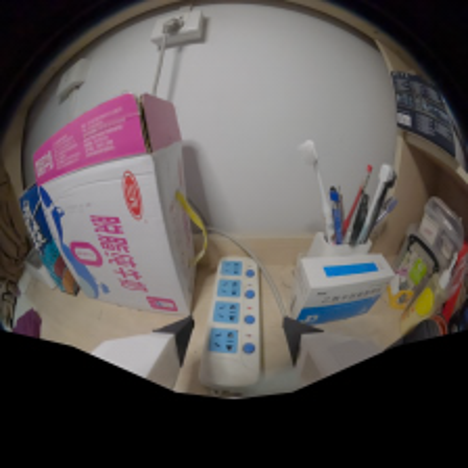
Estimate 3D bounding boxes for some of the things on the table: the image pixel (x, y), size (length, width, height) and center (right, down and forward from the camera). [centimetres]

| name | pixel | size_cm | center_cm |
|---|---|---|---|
| white and blue box | [326, 289] | [14.6, 4.6, 9.8] | [15.0, 8.4, 21.5] |

